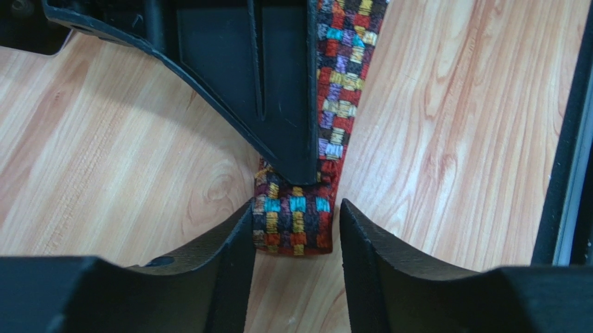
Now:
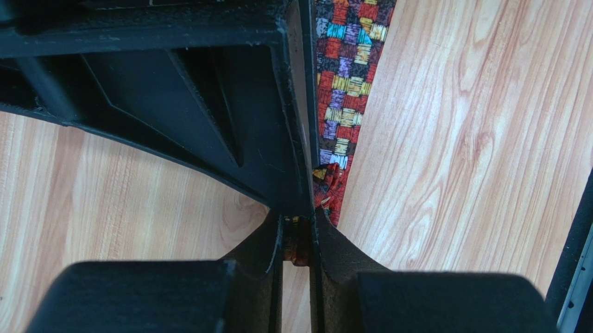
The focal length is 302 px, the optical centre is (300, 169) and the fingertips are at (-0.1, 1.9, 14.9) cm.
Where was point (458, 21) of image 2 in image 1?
[423, 60]
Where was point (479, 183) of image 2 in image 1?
[444, 201]
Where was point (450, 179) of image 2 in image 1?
[417, 194]
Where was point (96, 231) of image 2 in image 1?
[45, 211]
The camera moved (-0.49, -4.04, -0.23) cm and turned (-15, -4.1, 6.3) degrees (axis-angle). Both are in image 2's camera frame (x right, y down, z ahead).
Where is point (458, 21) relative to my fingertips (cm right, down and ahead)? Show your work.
Match in image 1: (423, 60)
Lens distortion: small
With the camera's turn undone = (423, 60) rotated by (15, 4.1, -6.3) degrees = (451, -65)
Parallax in y = -65 - 21 = -86 px
Pixels from centre = -65 - 169 = -234 px
Depth = (focal length * move down - pixels from centre * move ahead) / parallax = (302 * (-4.04) - (-234) * (-0.23)) / (-86) = (-1220.08 - 53.82) / (-86) = -1273.9 / (-86) = 14.8 cm
Right of the camera = (x - centre x) * depth / focal length = (458 - 300) * 14.8 / 302 = 7.7 cm
Down from the camera = (y - centre y) * depth / focal length = (21 - 169) * 14.8 / 302 = -7.3 cm
Offset = (right, down, depth) - fingertips = (7.7, -7.3, 14.8) - (-0.1, 1.9, 14.9) = (7.8, -9.2, -0.1) cm
Would the fingertips close on that exact spot? no
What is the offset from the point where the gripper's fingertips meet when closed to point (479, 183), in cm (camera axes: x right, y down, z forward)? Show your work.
Match in image 1: (444, 201)
Lens distortion: small
With the camera's turn undone = (444, 201) rotated by (15, 4.1, -6.3) degrees = (472, 103)
Parallax in y = 103 - 183 = -80 px
Pixels from centre = 103 - 169 = -66 px
Depth = (focal length * move down - pixels from centre * move ahead) / parallax = (302 * (-4.04) - (-66) * (-0.23)) / (-80) = (-1220.08 - 15.18) / (-80) = -1235.26 / (-80) = 15.4 cm
Right of the camera = (x - centre x) * depth / focal length = (479 - 300) * 15.4 / 302 = 9.1 cm
Down from the camera = (y - centre y) * depth / focal length = (183 - 169) * 15.4 / 302 = 0.7 cm
Offset = (right, down, depth) - fingertips = (9.1, 0.7, 15.4) - (-0.1, 1.9, 14.9) = (9.2, -1.2, 0.5) cm
Would the fingertips close on that exact spot? no
